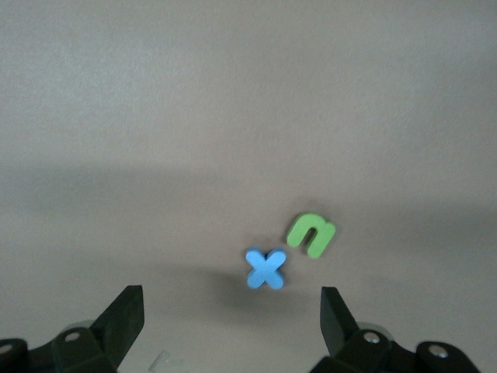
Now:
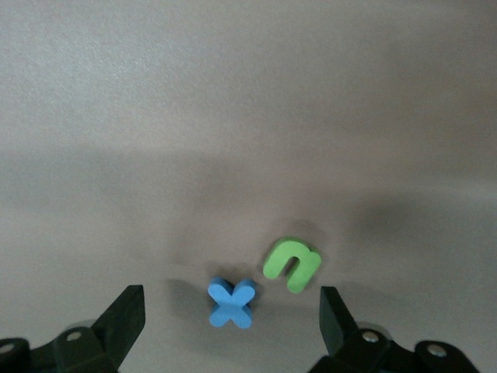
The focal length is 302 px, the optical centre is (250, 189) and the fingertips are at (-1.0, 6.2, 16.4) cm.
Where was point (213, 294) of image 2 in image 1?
[250, 260]
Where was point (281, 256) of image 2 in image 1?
[302, 227]
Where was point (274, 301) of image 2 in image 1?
[299, 265]
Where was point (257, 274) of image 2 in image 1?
[283, 243]
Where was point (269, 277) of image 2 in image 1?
[292, 245]
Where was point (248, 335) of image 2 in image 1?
[280, 296]
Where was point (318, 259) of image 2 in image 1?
[333, 229]
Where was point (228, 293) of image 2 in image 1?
[263, 258]
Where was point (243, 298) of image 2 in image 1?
[275, 263]
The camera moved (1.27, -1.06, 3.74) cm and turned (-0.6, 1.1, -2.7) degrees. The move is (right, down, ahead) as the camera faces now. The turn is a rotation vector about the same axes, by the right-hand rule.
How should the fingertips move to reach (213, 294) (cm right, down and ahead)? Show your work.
In image 1: (250, 260)
Lens distortion: small
Corrected for the turn = (250, 260) rotated by (0.6, -1.1, 2.7) degrees = (241, 256)
Parallax in y = 256 - 294 = -38 px
Pixels from centre = 256 - 189 = 67 px
Depth = (focal length × move down - pixels from centre × move ahead) / parallax = (302 × (-1.06) - 67 × 3.74) / (-38) = (-320.12 - 250.58) / (-38) = -570.7 / (-38) = 15.0 cm
Right of the camera = (x - centre x) × depth / focal length = (213 - 250) × 15.0 / 302 = -1.8 cm
Down from the camera = (y - centre y) × depth / focal length = (294 - 189) × 15.0 / 302 = 5.2 cm
From the fingertips = (right, down, depth) - fingertips = (-1.8, 5.2, 15.0) - (-1.0, 6.2, 16.4) = (-0.8, -1.0, -1.4) cm
Between the fingers? maybe
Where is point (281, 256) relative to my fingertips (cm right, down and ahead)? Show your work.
In image 1: (302, 227)
Lens distortion: small
Corrected for the turn = (302, 227) rotated by (0.6, -1.1, 2.7) degrees = (294, 226)
Parallax in y = 226 - 256 = -30 px
Pixels from centre = 226 - 189 = 37 px
Depth = (focal length × move down - pixels from centre × move ahead) / parallax = (302 × (-1.06) - 37 × 3.74) / (-30) = (-320.12 - 138.38) / (-30) = -458.5 / (-30) = 15.3 cm
Right of the camera = (x - centre x) × depth / focal length = (281 - 250) × 15.3 / 302 = 1.6 cm
Down from the camera = (y - centre y) × depth / focal length = (256 - 189) × 15.3 / 302 = 3.4 cm
From the fingertips = (right, down, depth) - fingertips = (1.6, 3.4, 15.3) - (-1.0, 6.2, 16.4) = (2.6, -2.8, -1.1) cm
Between the fingers? no
